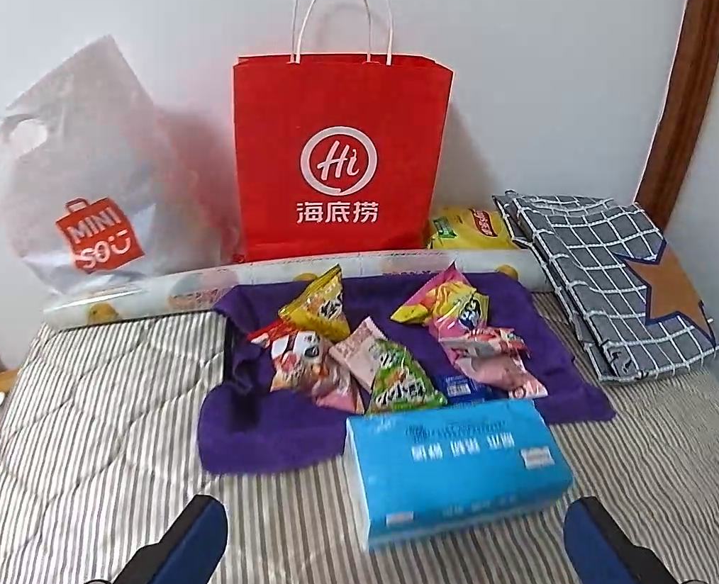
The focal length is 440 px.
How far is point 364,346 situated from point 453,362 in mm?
91

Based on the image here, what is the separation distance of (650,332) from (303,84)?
50.8 cm

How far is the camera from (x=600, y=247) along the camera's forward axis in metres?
0.571

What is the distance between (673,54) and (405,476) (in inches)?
31.45

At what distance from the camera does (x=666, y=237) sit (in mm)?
673

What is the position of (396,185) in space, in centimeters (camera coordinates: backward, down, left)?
(-50.6, -12.7, -4.2)

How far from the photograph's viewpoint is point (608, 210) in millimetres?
612

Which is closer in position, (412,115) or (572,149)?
(412,115)

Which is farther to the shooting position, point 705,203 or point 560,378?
point 705,203

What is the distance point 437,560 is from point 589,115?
0.674 meters

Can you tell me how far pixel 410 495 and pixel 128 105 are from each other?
0.444m

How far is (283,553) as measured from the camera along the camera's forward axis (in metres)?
0.270

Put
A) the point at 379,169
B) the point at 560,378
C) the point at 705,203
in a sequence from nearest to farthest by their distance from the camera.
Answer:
the point at 560,378, the point at 379,169, the point at 705,203

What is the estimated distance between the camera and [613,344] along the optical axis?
16.58 inches

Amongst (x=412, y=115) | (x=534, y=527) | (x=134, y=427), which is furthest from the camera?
(x=412, y=115)

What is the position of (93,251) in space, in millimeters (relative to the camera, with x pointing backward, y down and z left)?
(-442, -61, 310)

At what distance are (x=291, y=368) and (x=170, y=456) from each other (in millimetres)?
136

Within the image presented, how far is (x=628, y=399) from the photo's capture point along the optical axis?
40.9cm

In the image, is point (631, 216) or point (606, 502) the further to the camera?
point (631, 216)

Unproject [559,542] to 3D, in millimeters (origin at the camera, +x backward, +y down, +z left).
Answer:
(-275, 192, -157)

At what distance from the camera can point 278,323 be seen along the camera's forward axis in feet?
1.472

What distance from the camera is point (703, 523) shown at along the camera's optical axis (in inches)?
10.80

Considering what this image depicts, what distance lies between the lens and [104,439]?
1.127ft
